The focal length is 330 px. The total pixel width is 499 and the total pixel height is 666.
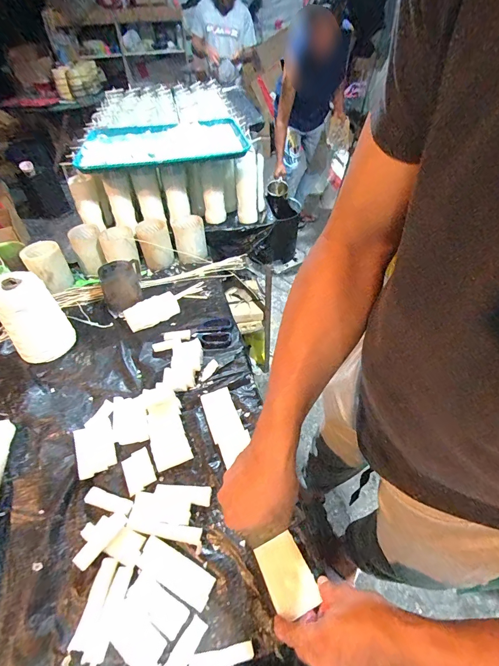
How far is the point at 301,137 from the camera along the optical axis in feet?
7.015

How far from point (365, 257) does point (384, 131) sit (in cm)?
11.9

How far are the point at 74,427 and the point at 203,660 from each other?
1.373 ft

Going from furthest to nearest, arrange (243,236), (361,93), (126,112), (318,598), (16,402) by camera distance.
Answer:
(361,93)
(126,112)
(243,236)
(16,402)
(318,598)

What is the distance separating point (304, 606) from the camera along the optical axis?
0.423m

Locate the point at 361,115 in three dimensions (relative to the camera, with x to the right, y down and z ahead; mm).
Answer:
(780, -1514, 2298)

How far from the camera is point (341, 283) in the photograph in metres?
0.341

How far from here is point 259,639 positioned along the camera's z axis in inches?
16.29

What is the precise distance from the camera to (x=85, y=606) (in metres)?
0.439

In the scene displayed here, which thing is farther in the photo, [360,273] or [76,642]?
[76,642]

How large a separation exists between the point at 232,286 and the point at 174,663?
1.178m

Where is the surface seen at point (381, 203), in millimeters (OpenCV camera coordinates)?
(116, -113, 290)

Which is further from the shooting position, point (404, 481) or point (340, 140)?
point (340, 140)

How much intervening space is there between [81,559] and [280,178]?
1.982 meters

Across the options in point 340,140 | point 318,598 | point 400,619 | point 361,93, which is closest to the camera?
point 400,619

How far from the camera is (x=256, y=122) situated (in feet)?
6.460

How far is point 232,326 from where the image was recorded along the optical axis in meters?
0.798

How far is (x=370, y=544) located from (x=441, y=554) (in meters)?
0.686

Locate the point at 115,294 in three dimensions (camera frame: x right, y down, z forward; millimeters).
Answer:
(-323, -93, 796)

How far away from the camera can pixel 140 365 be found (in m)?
0.737

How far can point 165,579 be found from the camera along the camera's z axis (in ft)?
1.513

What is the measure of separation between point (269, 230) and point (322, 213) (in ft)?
6.054

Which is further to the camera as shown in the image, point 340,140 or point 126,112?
point 340,140
